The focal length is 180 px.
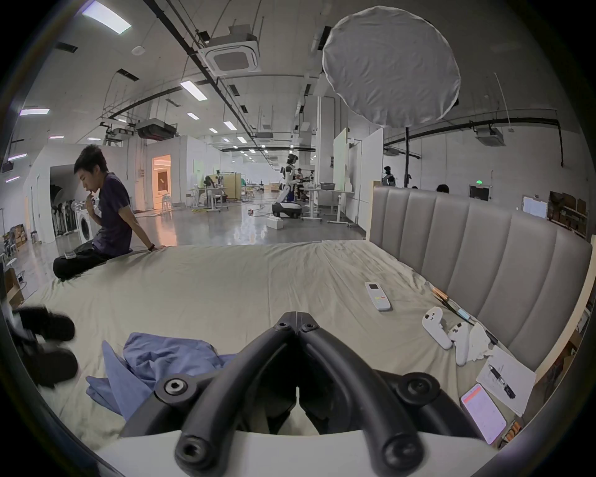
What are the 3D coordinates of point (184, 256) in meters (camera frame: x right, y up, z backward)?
(-0.573, -0.089, -0.772)

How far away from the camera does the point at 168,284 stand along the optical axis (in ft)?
1.723

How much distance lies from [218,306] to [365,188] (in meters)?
3.185

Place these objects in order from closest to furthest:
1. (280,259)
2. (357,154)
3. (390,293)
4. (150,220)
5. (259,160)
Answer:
(390,293) < (280,259) < (357,154) < (150,220) < (259,160)

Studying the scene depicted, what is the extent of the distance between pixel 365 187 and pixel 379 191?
234.8cm

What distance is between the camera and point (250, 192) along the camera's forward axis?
581.6 centimetres

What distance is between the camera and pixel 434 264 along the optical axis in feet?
1.796

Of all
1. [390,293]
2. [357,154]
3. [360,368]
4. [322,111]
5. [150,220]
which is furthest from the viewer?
[322,111]

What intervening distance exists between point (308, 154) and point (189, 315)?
6502 mm

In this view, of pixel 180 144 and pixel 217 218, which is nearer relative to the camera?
pixel 217 218

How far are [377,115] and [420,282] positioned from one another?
3.404ft

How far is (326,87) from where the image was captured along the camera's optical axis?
334.3 cm

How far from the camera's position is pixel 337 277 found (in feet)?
2.132

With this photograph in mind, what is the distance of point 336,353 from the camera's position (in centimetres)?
6.5

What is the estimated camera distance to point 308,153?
595.7cm

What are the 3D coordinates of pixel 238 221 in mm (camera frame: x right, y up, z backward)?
(-1337, 386, -3838)

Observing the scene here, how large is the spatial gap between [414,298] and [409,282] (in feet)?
0.332

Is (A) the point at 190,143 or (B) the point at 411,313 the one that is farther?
(A) the point at 190,143

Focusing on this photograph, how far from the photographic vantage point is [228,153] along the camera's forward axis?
5749 mm

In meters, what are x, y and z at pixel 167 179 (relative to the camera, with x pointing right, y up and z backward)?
(-4.895, 2.212, -5.202)

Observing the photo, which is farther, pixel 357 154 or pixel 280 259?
pixel 357 154

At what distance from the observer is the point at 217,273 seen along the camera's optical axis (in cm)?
64.2

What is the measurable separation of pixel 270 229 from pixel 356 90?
8.911 feet
